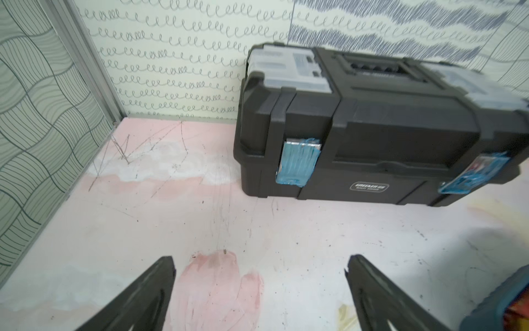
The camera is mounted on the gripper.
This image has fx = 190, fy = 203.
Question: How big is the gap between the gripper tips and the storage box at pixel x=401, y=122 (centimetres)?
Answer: Looks like 22.0 cm.

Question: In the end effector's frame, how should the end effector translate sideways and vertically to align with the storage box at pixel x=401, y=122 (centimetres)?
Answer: You'd move 16.2 cm right and 2.9 cm up.

